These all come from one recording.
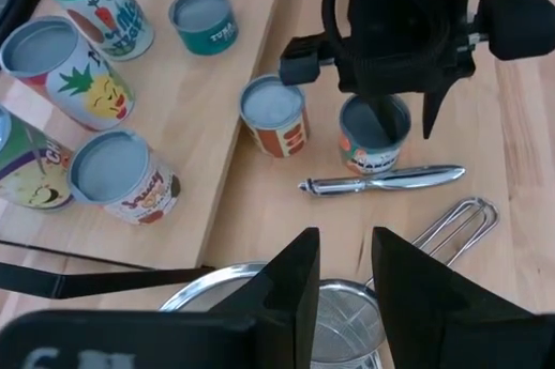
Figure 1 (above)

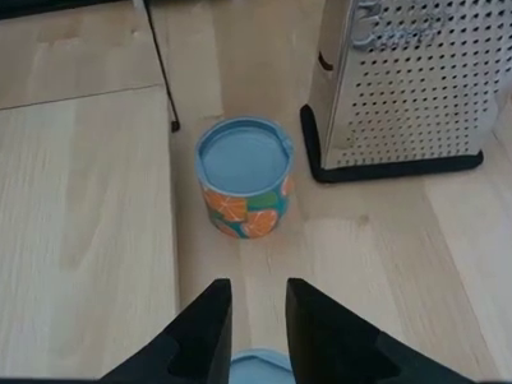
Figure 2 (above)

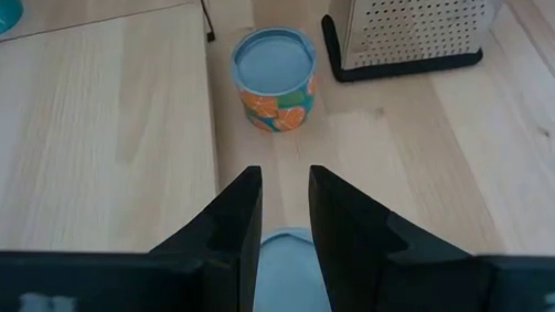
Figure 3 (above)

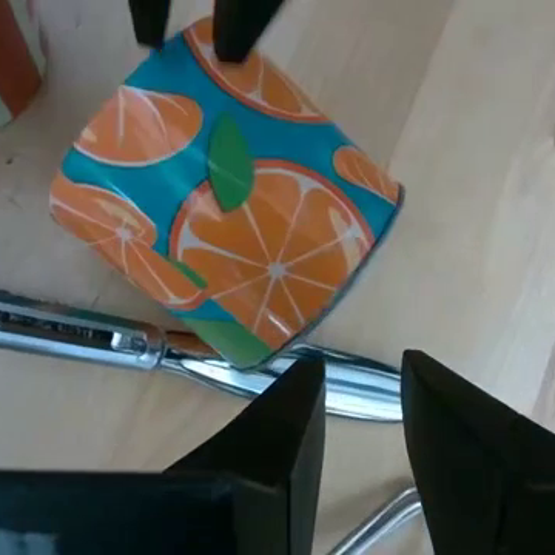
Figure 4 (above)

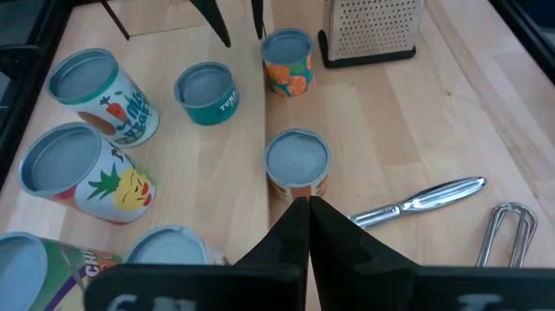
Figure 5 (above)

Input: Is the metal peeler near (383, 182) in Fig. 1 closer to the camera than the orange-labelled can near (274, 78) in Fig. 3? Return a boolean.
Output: false
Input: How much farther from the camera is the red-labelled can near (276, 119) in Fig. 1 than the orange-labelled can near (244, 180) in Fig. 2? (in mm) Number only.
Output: 67
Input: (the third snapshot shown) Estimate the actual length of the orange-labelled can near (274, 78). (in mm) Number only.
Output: 81
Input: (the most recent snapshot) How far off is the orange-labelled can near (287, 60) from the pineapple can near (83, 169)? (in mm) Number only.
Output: 244
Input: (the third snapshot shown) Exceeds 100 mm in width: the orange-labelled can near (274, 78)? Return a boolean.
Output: false
